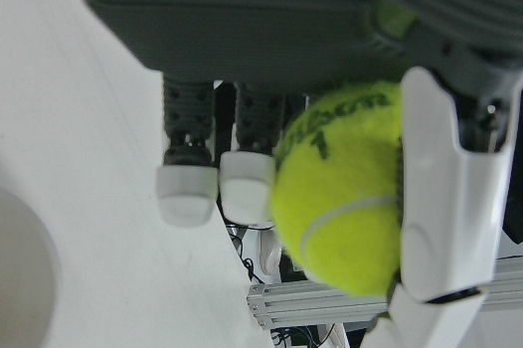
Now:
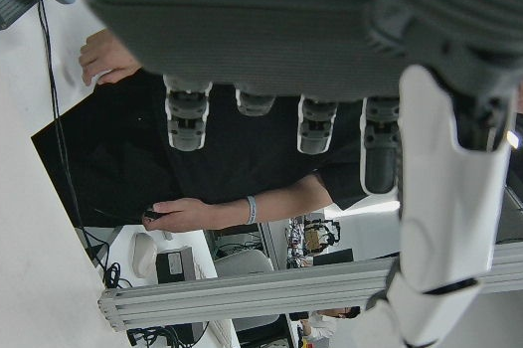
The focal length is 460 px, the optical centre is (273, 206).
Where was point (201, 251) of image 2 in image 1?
hidden
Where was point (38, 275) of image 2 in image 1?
[198, 269]
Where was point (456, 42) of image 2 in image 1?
on the gripper
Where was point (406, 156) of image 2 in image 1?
on the gripper
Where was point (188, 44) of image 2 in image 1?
on the gripper
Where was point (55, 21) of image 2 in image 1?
hidden
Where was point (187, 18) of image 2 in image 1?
on the gripper
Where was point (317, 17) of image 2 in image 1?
on the gripper
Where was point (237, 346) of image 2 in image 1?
out of view
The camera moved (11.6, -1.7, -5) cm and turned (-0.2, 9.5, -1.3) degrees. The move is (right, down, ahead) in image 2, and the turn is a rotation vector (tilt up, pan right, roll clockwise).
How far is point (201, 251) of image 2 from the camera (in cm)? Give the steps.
Match in image 1: hidden, so can't triangulate
Depth: about 146.7 cm
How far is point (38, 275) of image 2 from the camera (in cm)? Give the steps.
Match in image 1: (198, 269)
Lens distortion: small
Corrected for the turn = (198, 269) rotated by (0.2, -9.5, 1.3) degrees = (115, 267)
Parallax in x = 115 - 38 = 77 px
Pixels from centre = 115 - 273 = -158 px
Depth = (focal length * move right - pixels from centre * move ahead) / parallax = (460 * 11.6 - (-158) * (-5)) / 77 = (5336 - 790) / 77 = 4546 / 77 = 59.0 cm
